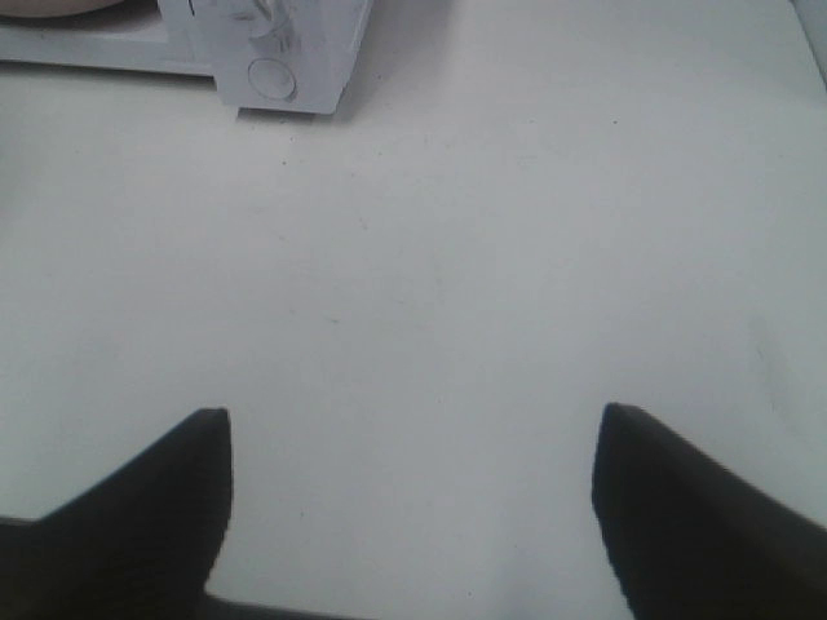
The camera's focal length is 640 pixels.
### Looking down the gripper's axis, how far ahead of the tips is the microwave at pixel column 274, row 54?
Something like 15.9 in.

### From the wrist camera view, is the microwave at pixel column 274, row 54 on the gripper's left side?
yes

